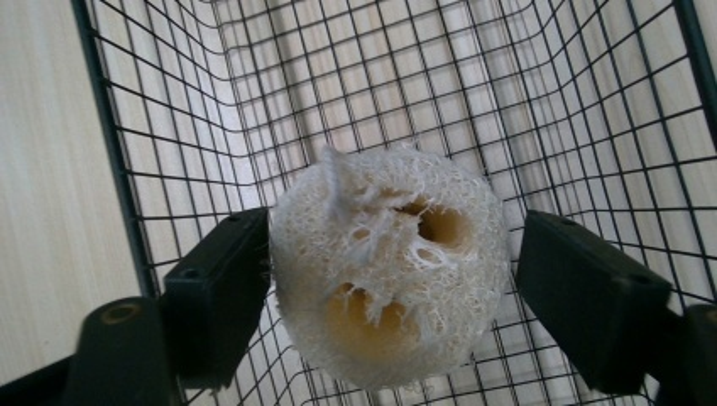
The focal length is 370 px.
Operator: For this image, is the loofah sponge at pixel (389, 271) less than 3 centimetres away from the camera?
Robot: nope
Operator: I'd like the distance from the camera to the point at (695, 115). Round it. Write numbers in words.
Robot: fifteen centimetres
Operator: Need depth of the point at (689, 259) from the camera. Round it. Write numbers in words.
Robot: fifteen centimetres
